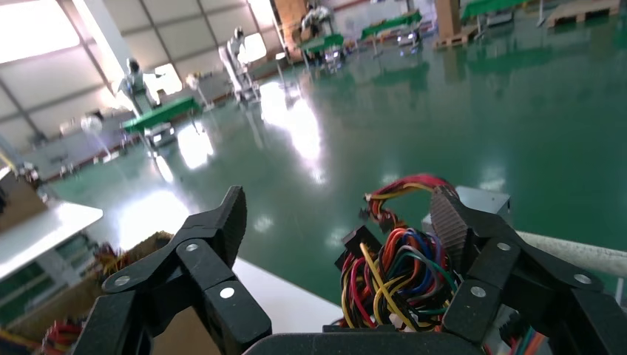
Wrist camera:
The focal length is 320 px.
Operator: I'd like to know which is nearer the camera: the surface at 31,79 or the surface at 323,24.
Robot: the surface at 31,79
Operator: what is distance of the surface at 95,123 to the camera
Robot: 6.17 meters
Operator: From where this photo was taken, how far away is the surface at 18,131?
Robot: 5.86 meters
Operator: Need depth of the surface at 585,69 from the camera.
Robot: 3.38 meters
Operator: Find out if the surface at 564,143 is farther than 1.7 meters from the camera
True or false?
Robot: true
